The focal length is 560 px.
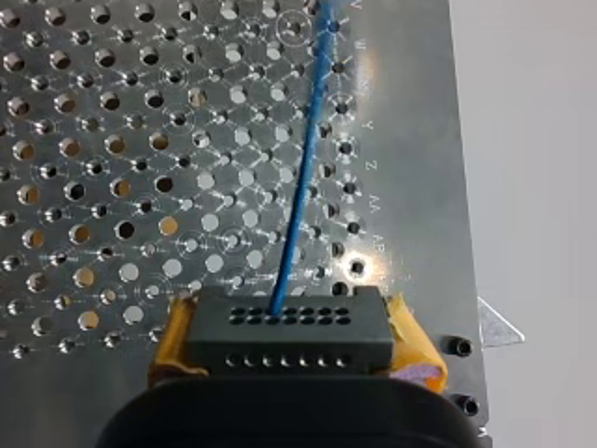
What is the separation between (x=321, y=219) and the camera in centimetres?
27.8

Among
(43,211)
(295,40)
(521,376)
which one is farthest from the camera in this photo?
(521,376)

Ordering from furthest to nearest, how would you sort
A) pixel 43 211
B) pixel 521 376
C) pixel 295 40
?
pixel 521 376
pixel 295 40
pixel 43 211

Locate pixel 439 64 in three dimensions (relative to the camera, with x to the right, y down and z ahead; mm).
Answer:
(72, -81, 292)

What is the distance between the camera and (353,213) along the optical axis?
11.07 inches

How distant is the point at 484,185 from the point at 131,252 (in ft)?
0.64

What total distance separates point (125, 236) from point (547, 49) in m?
0.26

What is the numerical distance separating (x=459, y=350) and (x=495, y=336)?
0.04 meters

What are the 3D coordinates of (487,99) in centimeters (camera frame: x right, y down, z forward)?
(10.6, -6.9, 32.2)

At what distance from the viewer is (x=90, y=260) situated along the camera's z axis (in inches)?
10.07

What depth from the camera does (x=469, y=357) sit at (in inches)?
11.42

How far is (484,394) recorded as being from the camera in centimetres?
29.1

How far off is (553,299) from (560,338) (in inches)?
0.92

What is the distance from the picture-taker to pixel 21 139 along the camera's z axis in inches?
9.92

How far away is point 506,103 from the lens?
32.4 cm

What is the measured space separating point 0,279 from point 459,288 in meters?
0.22

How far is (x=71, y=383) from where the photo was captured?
0.25 m

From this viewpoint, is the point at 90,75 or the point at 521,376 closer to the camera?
the point at 90,75

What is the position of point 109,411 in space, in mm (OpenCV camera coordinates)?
(-88, 87, 255)

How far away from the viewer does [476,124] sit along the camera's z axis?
0.32 metres

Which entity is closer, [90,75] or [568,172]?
[90,75]

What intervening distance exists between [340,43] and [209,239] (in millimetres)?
116

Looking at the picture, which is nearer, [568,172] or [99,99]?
[99,99]
